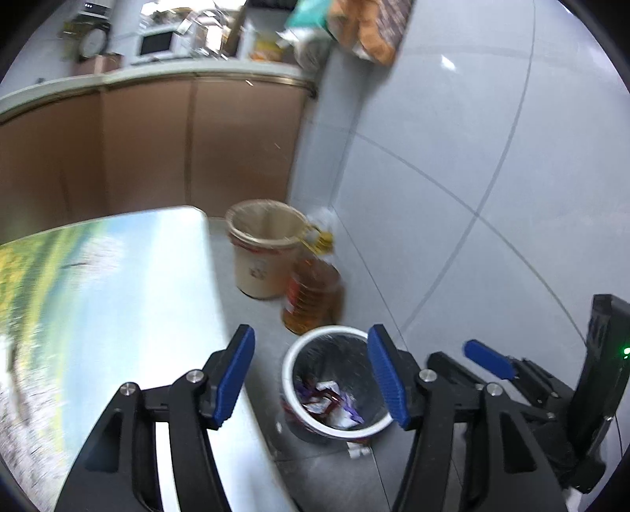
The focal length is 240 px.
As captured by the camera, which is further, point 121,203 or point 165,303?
point 121,203

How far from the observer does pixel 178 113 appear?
0.705 metres

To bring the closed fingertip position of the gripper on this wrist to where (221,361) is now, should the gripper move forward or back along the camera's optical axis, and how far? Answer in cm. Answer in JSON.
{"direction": "back", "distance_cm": 4.6}

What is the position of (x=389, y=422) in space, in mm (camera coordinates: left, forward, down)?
(-143, 361, 288)

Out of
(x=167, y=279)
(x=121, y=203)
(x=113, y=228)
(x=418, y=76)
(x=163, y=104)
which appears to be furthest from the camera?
(x=121, y=203)

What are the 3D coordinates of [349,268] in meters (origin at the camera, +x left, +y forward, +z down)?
(-0.121, 0.759, 0.010)

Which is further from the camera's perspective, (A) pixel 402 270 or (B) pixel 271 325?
(B) pixel 271 325

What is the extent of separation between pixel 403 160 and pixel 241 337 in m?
0.535

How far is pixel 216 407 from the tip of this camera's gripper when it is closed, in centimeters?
7.4

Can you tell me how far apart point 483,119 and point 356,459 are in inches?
31.91

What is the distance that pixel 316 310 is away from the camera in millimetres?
727

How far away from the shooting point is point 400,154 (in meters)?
0.499

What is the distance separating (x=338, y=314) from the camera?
32.65 inches

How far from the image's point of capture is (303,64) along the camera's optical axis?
0.625 metres

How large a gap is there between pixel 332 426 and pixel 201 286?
1.435 feet

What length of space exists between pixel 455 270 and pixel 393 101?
1.527 feet

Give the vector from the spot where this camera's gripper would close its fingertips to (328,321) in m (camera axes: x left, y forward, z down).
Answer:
(-0.062, 0.739, 0.173)

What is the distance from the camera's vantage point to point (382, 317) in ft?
1.864

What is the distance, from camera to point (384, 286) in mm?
570

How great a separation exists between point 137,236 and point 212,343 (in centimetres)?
23.3

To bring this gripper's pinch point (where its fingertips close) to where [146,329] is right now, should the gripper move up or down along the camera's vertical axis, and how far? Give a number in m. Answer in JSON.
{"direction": "down", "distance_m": 0.034}

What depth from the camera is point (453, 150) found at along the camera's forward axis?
0.343 meters

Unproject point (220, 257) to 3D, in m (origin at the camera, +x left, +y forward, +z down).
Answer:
(0.393, 0.996, -0.034)

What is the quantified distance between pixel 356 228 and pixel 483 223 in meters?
0.454

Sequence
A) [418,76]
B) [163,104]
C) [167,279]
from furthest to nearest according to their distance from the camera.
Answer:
[163,104], [418,76], [167,279]

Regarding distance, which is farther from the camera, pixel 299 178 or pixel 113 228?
pixel 299 178

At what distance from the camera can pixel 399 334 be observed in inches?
19.52
